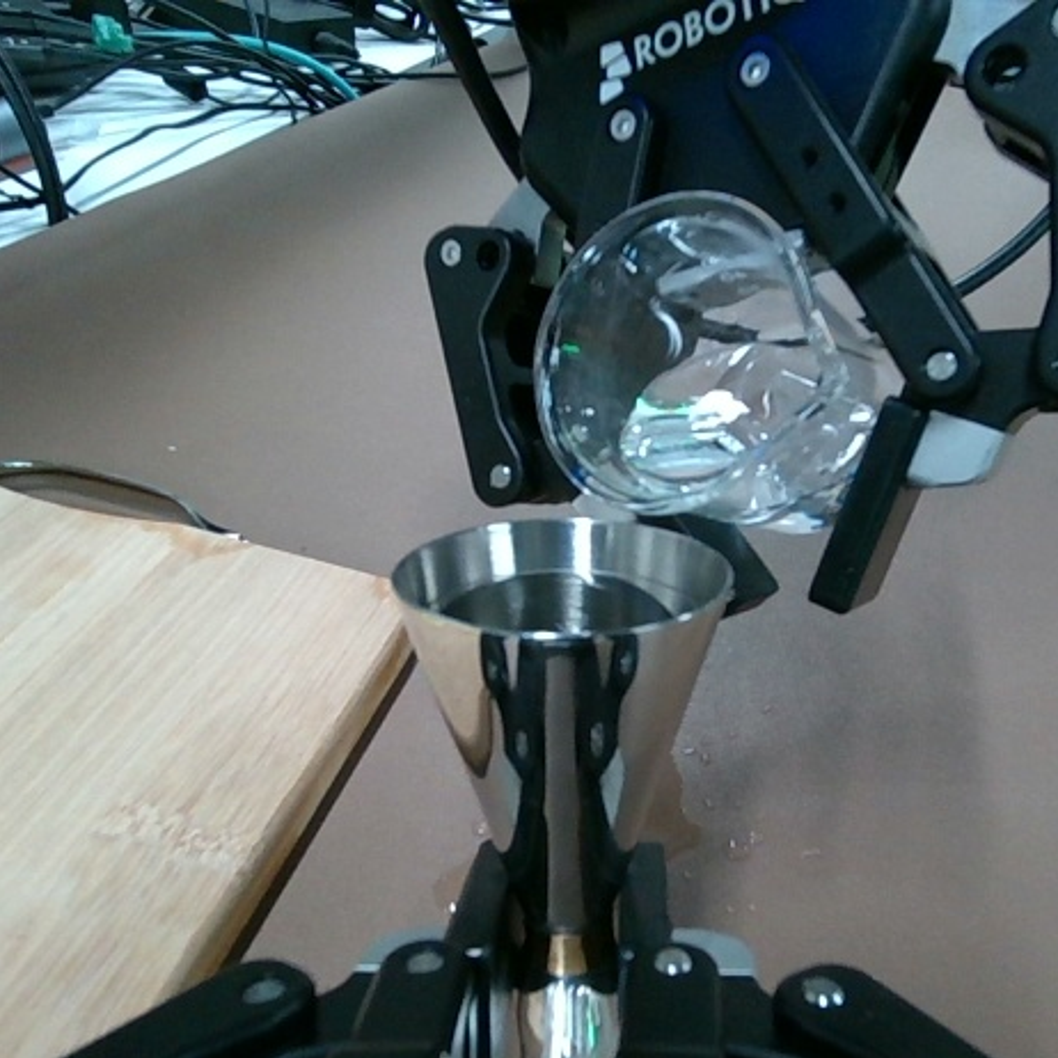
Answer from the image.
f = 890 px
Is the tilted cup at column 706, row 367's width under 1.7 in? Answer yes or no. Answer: no
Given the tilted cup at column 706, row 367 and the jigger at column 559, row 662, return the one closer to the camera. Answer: the jigger
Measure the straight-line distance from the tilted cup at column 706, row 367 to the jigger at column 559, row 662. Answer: 8.5 cm
